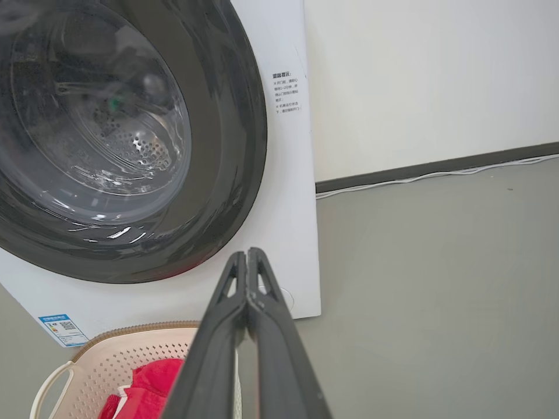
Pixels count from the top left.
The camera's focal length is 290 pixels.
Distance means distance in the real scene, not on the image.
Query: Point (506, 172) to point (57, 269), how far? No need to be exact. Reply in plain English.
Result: Somewhere around 1463 millimetres.
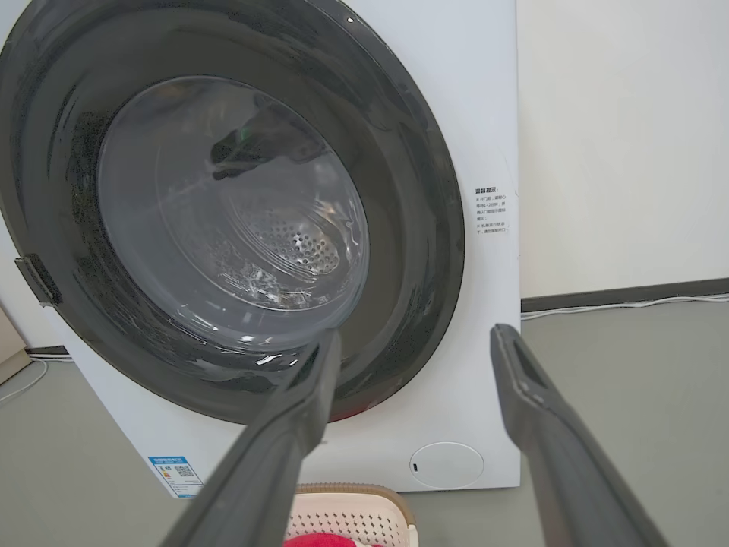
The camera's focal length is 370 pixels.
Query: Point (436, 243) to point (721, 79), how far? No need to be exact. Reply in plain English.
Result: Somewhere around 897 millimetres.
